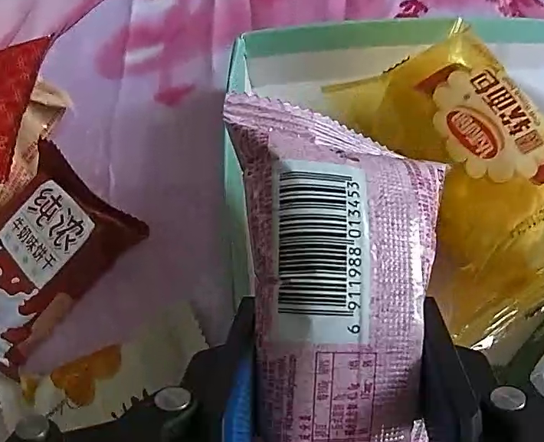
How far from the camera would you say the surface at (401, 146) is?
Answer:
Somewhere near 5.9in.
Which is farther out, the surface at (255, 11) or the surface at (450, 419)?
Answer:
That would be the surface at (255, 11).
I need to know: is the surface at (443, 343) nearer the camera than the surface at (247, 67) is? (Y/N)
Answer:
Y.
how about the surface at (111, 173), is it farther than 4in from the camera
(Y/N)
Answer:
Y.
What's the z-distance of the surface at (27, 410) from the camera?
Answer:
It's 5.6in away.
